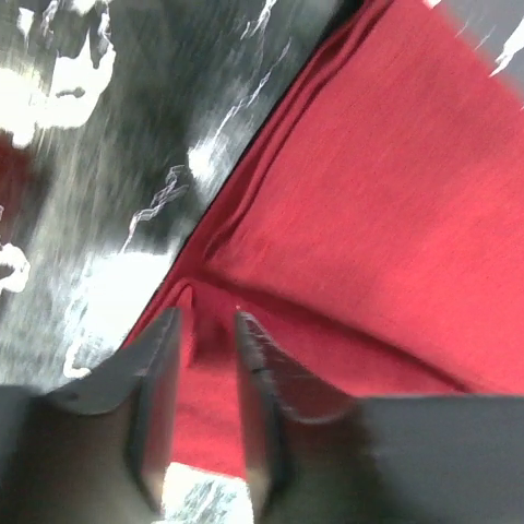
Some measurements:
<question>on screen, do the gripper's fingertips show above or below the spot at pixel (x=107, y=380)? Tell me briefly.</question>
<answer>The gripper's fingertips appear above the spot at pixel (x=107, y=380) in the image.</answer>
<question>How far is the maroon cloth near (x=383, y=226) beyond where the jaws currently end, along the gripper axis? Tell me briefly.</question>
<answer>2.0 inches more.</answer>
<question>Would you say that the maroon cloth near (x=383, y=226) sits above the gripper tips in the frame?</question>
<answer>Yes.</answer>
